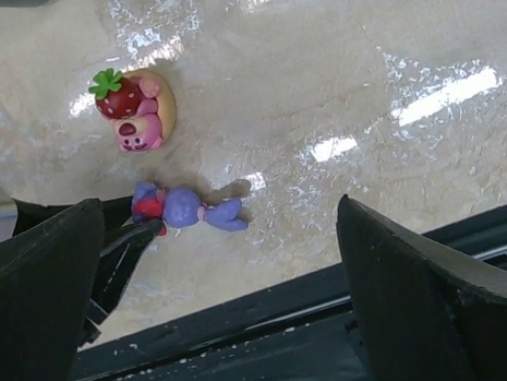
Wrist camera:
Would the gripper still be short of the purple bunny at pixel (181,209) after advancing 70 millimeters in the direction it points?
yes
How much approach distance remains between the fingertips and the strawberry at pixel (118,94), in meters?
~0.135 meters
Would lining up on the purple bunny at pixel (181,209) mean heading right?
no
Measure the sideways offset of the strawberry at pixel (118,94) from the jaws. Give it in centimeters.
left by 6.9 centimeters
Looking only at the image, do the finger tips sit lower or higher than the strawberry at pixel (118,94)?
lower
